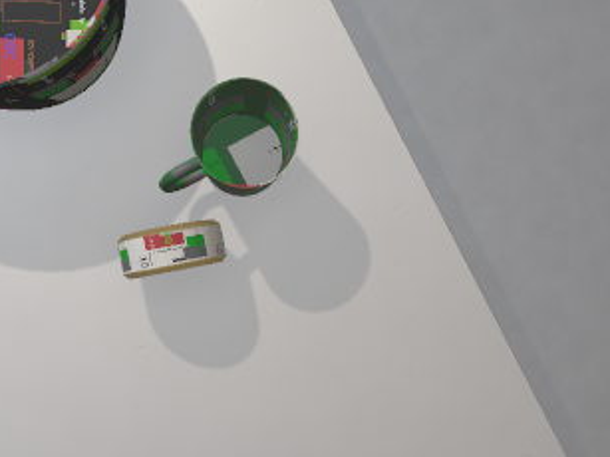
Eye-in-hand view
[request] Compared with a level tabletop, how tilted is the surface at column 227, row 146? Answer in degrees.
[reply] around 0 deg
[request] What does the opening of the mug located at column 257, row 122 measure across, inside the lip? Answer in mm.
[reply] around 78 millimetres
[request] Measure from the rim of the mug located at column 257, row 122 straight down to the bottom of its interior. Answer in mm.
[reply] around 97 millimetres
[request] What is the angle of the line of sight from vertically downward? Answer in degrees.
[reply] around 8 deg
